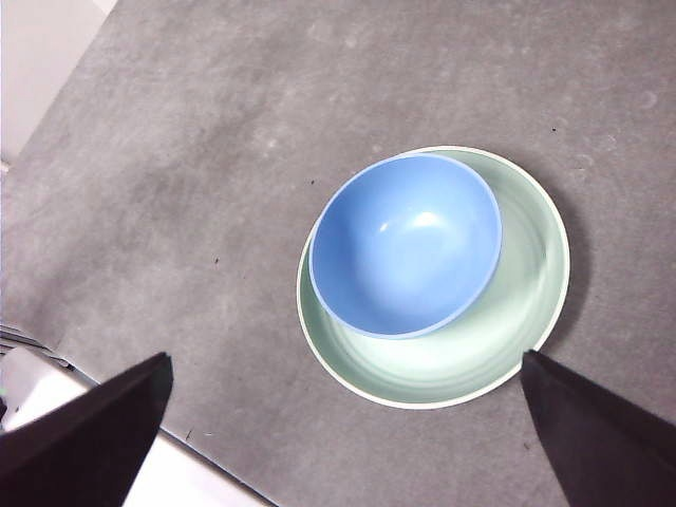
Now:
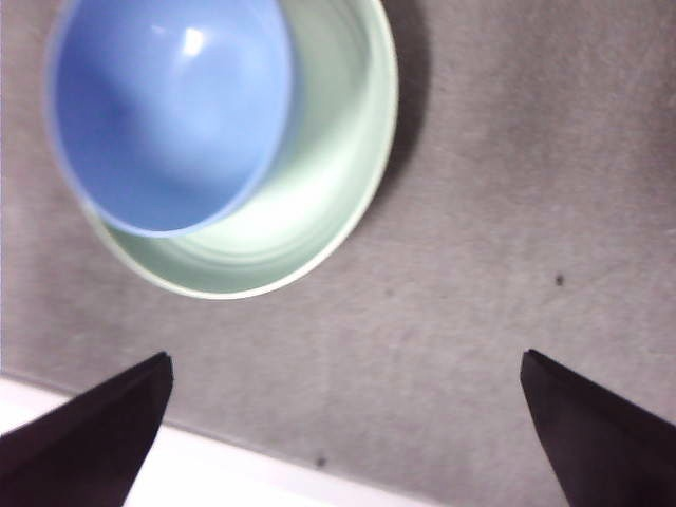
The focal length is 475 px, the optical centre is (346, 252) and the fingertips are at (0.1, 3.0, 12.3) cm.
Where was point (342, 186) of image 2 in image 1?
[504, 347]
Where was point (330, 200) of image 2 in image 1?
[491, 354]
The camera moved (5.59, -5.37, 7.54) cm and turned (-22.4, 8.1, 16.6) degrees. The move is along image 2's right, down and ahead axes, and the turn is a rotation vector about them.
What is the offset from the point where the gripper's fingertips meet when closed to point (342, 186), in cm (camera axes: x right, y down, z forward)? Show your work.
In image 1: (504, 347)
Lens distortion: small
Corrected for the turn = (504, 347) rotated by (22.4, -8.1, -16.6) degrees = (427, 122)
Disparity in x = 427 - 342 = 85 px
Pixels from centre = 427 - 346 = 81 px
Depth = (focal length * move right - pixels from centre * move ahead) / disparity = (475 * 5.59 - 81 * 7.54) / 85 = (2655.25 - 610.74) / 85 = 2044.51 / 85 = 24.1 cm
Right of the camera = (x - centre x) * depth / focal length = (342 - 346) * 24.1 / 475 = -0.2 cm
Down from the camera = (y - centre y) * depth / focal length = (186 - 252) * 24.1 / 475 = -3.3 cm
Offset = (right, down, depth) - fingertips = (-0.2, -3.3, 24.1) - (0.1, 3.0, 12.3) = (-0.3, -6.3, 11.8) cm
If I closed now, would that point be between the fingertips? no
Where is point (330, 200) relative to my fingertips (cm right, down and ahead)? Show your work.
In image 1: (491, 354)
Lens distortion: small
Corrected for the turn = (491, 354) rotated by (22.4, -8.1, -16.6) degrees = (417, 133)
Disparity in x = 417 - 330 = 87 px
Pixels from centre = 417 - 346 = 71 px
Depth = (focal length * move right - pixels from centre * move ahead) / disparity = (475 * 5.59 - 71 * 7.54) / 87 = (2655.25 - 535.34) / 87 = 2119.91 / 87 = 24.4 cm
Right of the camera = (x - centre x) * depth / focal length = (330 - 346) * 24.4 / 475 = -0.8 cm
Down from the camera = (y - centre y) * depth / focal length = (200 - 252) * 24.4 / 475 = -2.7 cm
Offset = (right, down, depth) - fingertips = (-0.8, -2.7, 24.4) - (0.1, 3.0, 12.3) = (-0.9, -5.7, 12.1) cm
If I closed now, would that point be between the fingertips? no
